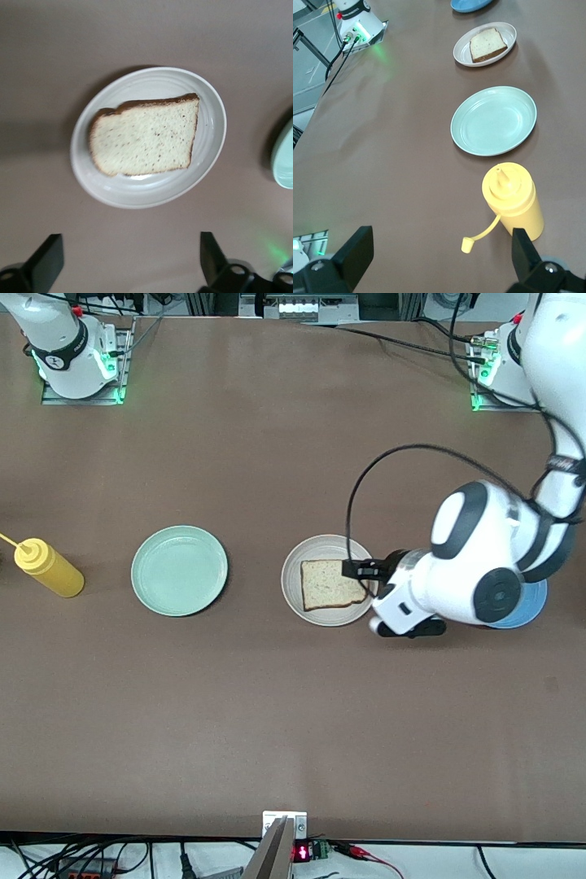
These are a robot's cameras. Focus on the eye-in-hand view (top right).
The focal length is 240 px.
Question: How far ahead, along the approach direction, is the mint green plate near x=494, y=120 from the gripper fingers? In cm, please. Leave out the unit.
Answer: 40.1

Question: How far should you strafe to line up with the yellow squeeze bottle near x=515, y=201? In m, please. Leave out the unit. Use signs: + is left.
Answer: -0.074

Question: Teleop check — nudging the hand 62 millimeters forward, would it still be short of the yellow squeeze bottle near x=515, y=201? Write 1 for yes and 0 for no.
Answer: 1

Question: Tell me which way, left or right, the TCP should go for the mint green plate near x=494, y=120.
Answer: right

